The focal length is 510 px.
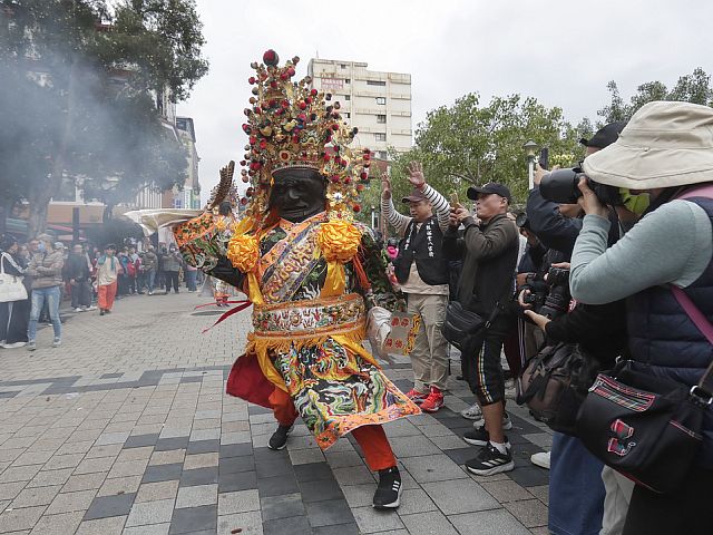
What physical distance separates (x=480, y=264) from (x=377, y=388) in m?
1.10

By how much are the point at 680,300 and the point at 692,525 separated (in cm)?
60

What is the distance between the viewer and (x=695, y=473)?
53.9 inches

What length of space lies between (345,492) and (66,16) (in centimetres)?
1569

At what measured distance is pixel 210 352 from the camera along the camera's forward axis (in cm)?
747

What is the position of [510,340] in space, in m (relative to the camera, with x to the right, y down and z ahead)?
(1.48, 0.70, 4.92)

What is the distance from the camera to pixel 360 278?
346 cm

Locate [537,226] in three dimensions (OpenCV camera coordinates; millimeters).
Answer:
(866, -194, 2453)

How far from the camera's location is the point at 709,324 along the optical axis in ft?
4.43

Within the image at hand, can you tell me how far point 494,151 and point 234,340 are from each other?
15406 mm

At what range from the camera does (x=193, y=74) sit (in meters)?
17.5

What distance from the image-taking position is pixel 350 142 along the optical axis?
360 cm

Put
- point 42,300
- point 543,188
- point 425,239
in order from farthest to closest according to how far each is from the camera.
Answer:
1. point 42,300
2. point 425,239
3. point 543,188

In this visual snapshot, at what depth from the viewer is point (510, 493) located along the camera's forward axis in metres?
3.00

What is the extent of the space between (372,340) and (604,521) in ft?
6.16

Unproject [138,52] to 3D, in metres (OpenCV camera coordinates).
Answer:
(-6.64, -6.53, 15.63)

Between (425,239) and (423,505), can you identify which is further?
(425,239)

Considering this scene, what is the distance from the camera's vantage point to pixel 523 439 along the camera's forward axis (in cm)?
384

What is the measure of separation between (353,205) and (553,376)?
6.45 ft

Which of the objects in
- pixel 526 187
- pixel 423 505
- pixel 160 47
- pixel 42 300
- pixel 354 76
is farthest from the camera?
pixel 354 76

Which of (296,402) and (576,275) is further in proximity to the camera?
(296,402)

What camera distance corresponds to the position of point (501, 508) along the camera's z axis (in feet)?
9.25

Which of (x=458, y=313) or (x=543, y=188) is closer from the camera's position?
(x=543, y=188)
